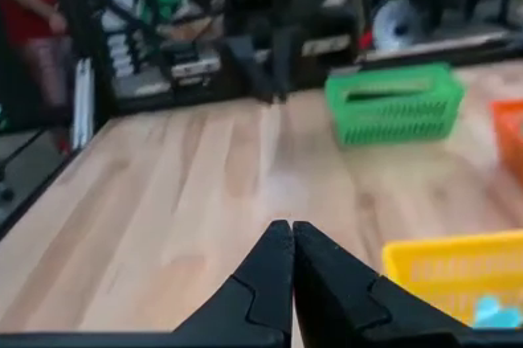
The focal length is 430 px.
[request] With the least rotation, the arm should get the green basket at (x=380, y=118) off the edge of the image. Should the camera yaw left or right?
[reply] Left
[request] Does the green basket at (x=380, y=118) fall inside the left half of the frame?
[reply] No
